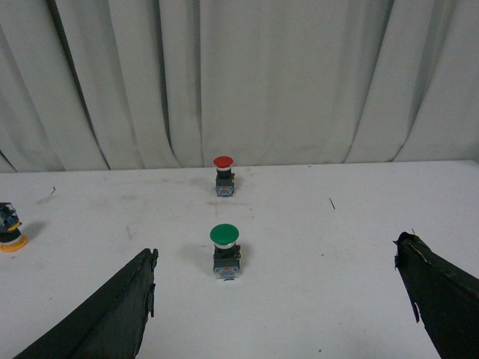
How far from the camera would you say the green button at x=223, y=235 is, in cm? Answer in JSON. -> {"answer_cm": 38.7}
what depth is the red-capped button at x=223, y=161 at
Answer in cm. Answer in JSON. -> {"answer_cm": 57.4}
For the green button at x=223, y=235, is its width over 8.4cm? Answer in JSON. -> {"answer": false}
